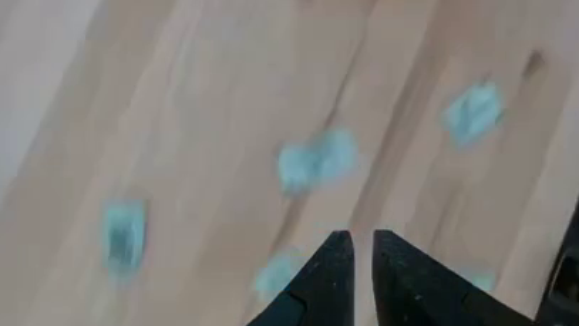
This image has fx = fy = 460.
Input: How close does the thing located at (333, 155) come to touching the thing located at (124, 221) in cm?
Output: 10.1
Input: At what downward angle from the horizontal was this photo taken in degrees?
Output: 82
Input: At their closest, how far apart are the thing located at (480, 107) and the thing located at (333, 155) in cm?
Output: 7.8
